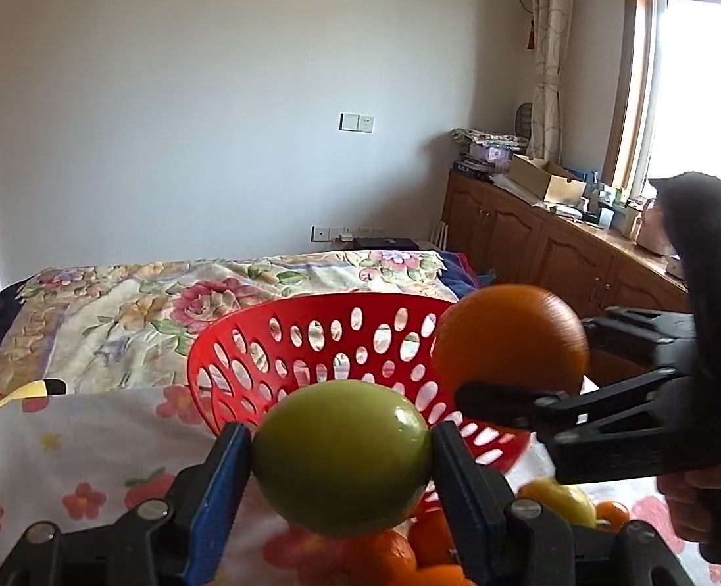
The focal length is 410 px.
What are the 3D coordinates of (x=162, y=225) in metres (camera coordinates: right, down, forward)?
(-0.969, -0.351, 1.814)

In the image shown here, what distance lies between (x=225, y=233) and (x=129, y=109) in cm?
81.1

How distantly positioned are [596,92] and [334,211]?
153.7cm

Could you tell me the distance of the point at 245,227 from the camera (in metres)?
1.987

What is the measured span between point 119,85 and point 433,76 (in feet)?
5.109

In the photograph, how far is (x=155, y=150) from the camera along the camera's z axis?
1634 millimetres

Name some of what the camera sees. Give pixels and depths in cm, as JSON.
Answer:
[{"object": "green apple", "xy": [341, 460], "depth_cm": 10.0}, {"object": "flowered cloth", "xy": [97, 483], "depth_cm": 23.8}, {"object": "bed", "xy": [137, 298], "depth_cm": 98.3}]

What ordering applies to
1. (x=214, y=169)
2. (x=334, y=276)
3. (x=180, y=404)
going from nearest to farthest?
(x=180, y=404) → (x=334, y=276) → (x=214, y=169)

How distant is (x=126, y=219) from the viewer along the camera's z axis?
5.655 ft

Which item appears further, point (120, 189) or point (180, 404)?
point (120, 189)

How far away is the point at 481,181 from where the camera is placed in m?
2.013

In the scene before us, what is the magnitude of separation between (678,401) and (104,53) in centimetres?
206.5

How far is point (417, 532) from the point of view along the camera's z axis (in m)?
0.219

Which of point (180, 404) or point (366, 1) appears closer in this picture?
point (180, 404)

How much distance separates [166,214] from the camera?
180.0cm

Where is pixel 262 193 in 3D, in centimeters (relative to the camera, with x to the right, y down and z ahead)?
(-48.3, -50.3, 193.3)

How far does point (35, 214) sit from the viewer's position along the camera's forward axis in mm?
1498

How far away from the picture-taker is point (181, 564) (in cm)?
5.7
